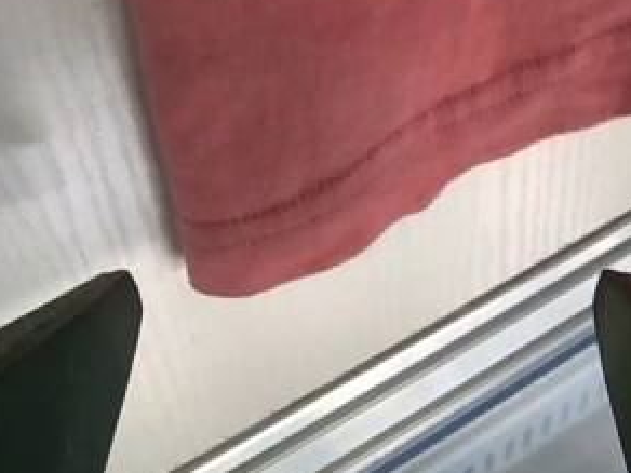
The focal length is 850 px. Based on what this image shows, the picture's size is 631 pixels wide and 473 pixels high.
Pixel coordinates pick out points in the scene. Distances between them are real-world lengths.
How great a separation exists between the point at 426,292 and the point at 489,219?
0.029 metres

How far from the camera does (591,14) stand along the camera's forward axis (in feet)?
0.596

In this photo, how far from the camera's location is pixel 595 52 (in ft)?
0.616

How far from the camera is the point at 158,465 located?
0.799 feet

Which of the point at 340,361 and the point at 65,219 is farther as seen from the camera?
the point at 340,361

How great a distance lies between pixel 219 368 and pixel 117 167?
7.7 centimetres

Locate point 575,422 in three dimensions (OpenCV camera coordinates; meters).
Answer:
(0.115, 0.084, 0.380)

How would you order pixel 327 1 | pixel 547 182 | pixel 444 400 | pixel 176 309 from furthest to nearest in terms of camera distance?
1. pixel 444 400
2. pixel 547 182
3. pixel 176 309
4. pixel 327 1

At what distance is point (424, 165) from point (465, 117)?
0.046ft

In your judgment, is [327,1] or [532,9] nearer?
[327,1]

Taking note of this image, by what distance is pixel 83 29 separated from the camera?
149 millimetres

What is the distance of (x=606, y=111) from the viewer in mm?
197

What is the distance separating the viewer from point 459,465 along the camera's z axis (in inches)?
13.56

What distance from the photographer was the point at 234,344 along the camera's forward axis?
8.94 inches

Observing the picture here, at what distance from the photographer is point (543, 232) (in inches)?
10.62

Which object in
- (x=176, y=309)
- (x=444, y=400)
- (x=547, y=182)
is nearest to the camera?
(x=176, y=309)

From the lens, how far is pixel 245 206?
176 millimetres

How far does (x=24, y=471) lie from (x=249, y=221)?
0.082 metres

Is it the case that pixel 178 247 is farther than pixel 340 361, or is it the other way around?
pixel 340 361

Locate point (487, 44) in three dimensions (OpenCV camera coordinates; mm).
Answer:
(36, -41, 179)

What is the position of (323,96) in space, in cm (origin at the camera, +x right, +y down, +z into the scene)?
(0.0, -2.7, 16.6)

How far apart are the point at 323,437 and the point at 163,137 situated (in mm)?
146

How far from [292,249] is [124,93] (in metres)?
0.050
